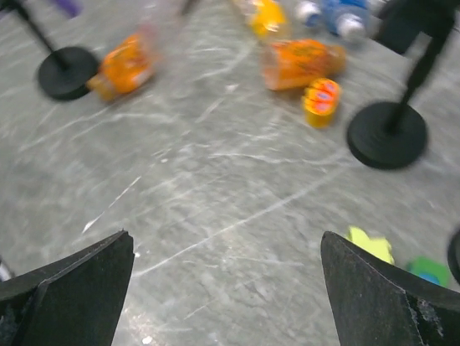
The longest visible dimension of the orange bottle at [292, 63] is 12.5 cm.
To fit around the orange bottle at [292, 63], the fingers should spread 6.2 cm.
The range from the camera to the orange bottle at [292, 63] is 45.0 cm.
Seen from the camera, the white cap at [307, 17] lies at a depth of 51.8 cm.
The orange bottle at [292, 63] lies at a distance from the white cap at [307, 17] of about 12.8 cm.
